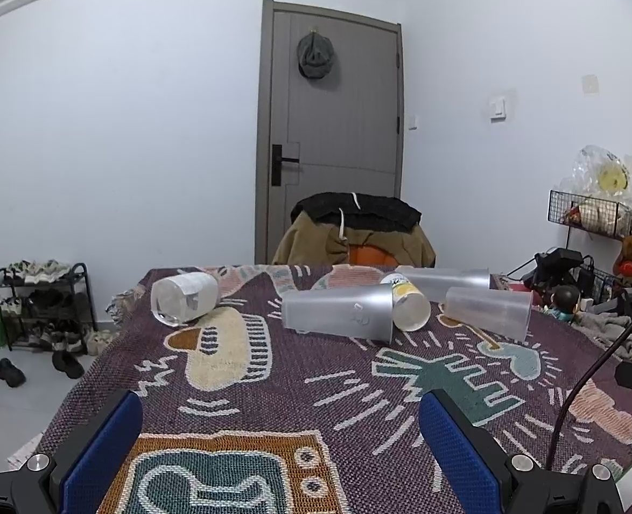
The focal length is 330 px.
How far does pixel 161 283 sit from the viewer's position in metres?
0.430

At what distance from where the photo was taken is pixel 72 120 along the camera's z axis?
1.397m

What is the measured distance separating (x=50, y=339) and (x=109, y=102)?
139.6cm

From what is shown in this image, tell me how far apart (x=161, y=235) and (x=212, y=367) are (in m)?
1.574

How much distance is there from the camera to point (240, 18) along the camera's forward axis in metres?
1.527

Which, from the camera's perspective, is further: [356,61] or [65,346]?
[356,61]

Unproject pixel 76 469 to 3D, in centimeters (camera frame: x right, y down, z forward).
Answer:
(-5.6, 4.9, 5.1)

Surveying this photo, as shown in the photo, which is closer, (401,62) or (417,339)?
(417,339)

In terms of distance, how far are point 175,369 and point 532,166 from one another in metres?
1.282

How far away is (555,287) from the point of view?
64.0 cm

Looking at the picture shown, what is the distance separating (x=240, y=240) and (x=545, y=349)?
5.399ft

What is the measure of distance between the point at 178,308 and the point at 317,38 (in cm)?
180.7

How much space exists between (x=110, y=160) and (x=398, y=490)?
192.8 cm

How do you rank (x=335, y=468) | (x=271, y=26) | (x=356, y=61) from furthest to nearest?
(x=356, y=61)
(x=271, y=26)
(x=335, y=468)

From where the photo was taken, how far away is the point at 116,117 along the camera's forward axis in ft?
4.860

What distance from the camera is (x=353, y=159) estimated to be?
1.912 m

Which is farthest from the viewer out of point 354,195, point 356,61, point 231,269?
point 356,61

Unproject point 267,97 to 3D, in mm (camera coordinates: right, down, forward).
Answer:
(-247, -897, 1686)

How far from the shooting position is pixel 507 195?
1.163 meters

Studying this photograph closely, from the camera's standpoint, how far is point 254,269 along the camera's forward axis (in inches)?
24.33

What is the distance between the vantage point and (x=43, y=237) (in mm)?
1491

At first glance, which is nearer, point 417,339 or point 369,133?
point 417,339

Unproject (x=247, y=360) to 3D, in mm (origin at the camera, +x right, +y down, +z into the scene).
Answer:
(-80, 123, 375)
